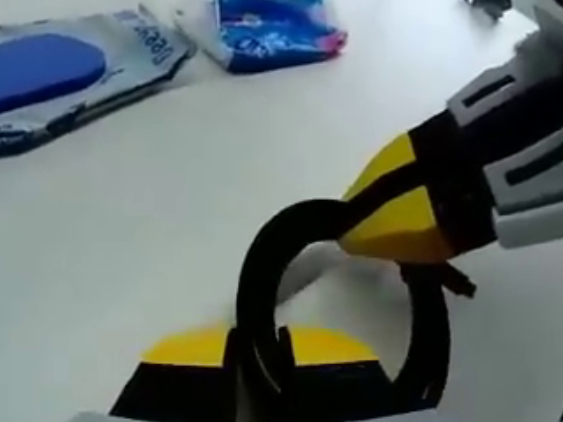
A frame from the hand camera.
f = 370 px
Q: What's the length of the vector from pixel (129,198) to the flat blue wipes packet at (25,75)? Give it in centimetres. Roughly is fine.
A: 12 centimetres
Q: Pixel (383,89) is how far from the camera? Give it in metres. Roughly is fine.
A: 0.30 metres
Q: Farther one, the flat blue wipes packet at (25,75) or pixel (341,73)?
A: pixel (341,73)
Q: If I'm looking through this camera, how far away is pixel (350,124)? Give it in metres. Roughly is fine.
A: 0.25 metres
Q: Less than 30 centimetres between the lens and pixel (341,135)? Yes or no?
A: yes
